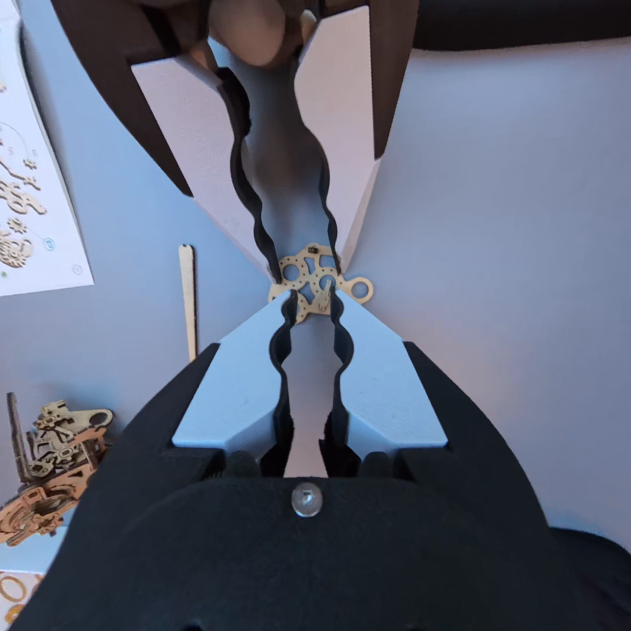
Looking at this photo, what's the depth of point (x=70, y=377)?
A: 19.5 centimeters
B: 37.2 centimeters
A
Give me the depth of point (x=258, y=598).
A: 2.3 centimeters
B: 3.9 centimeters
B
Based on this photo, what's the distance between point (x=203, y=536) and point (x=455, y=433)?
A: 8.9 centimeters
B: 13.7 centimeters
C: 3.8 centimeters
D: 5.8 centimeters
D
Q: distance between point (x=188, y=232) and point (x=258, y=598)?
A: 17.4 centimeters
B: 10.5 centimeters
A
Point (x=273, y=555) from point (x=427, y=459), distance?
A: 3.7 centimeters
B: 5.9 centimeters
A
